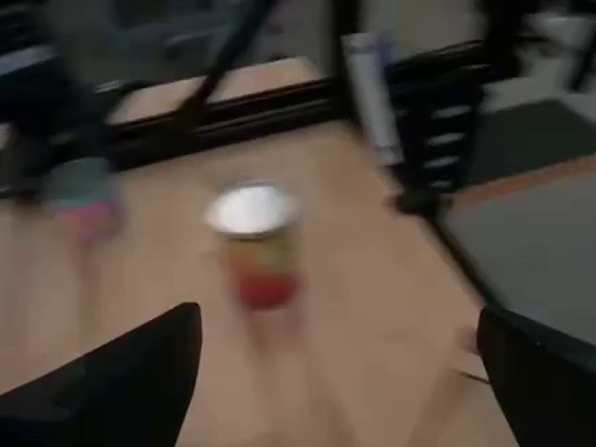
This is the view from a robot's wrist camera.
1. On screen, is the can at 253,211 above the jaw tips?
Yes.
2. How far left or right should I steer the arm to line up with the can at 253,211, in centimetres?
I'd say 5.3 cm left.
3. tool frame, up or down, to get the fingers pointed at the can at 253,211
Move the gripper down.
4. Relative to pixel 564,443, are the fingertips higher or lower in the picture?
The fingertips are higher in the picture.
